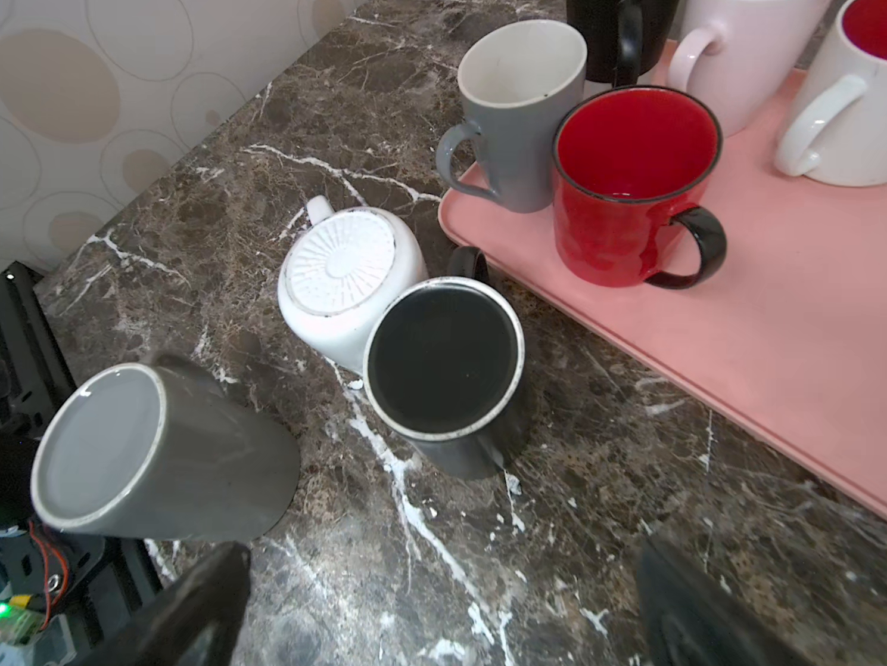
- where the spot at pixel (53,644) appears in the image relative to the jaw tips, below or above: below
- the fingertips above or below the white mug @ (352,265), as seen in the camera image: below
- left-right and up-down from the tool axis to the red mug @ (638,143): right 12.8 cm, up 7.4 cm
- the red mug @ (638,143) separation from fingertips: 27.0 cm
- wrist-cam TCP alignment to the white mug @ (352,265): left 5.4 cm, up 1.5 cm
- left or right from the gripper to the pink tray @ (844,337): right
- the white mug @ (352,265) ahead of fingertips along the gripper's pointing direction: 16.8 cm
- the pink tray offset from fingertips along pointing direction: 15.0 cm
